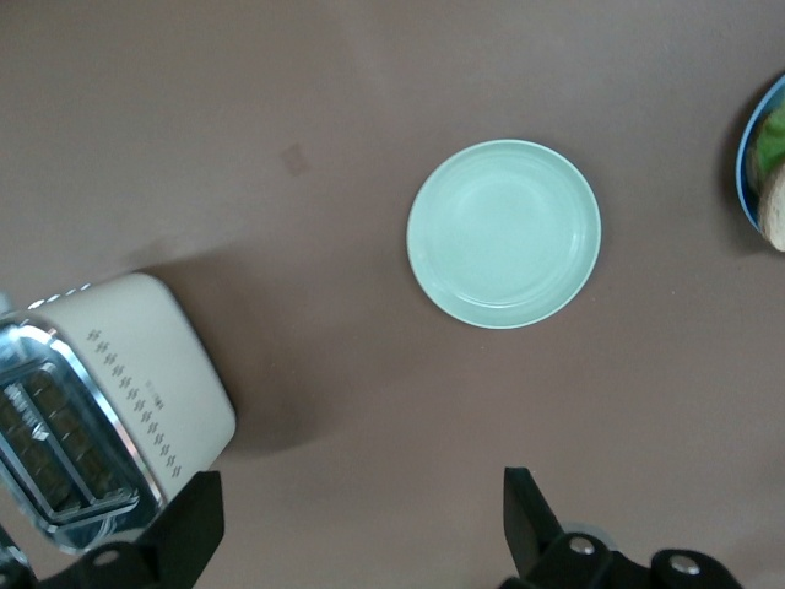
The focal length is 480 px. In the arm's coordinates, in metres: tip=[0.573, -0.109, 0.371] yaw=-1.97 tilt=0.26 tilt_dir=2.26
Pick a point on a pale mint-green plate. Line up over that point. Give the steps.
Pale mint-green plate: pixel (505, 230)
Spot straight below the gripper: (429, 246)
Error right in the picture ≈ 0.082 m
Error up in the picture ≈ 0.017 m
Picture right, in the arm's axes = (cos(yaw), sin(yaw)) = (cos(-1.97), sin(-1.97)) = (-0.389, -0.921)
Picture up, in the arm's axes = (-sin(yaw), cos(yaw)) = (0.921, -0.389)
Move = error right × picture right + error up × picture up = 0.082 × (-0.389, -0.921) + 0.017 × (0.921, -0.389) = (-0.016, -0.082) m
Target = tip + move = (0.573, -0.109) + (-0.016, -0.082) = (0.557, -0.191) m
Distance to move = √((-0.016)² + (-0.082)²) = 0.084 m
Lined up already (within 0.02 m)? 0.084 ≥ 0.02, so no
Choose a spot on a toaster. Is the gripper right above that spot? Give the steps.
Toaster: pixel (115, 408)
Spot straight below the gripper: (429, 246)
Error right in the picture ≈ -0.280 m
Error up in the picture ≈ -0.118 m
Picture right, in the arm's axes = (cos(yaw), sin(yaw)) = (cos(-1.97), sin(-1.97)) = (-0.389, -0.921)
Picture up, in the arm's axes = (-sin(yaw), cos(yaw)) = (0.921, -0.389)
Move = error right × picture right + error up × picture up = -0.280 × (-0.389, -0.921) + (-0.118) × (0.921, -0.389) = (0.000, 0.304) m
Target = tip + move = (0.573, -0.109) + (0.000, 0.304) = (0.573, 0.195) m
Distance to move = √(0.000² + 0.304²) = 0.304 m
Lined up (within 0.02 m)? 0.304 ≥ 0.02, so no
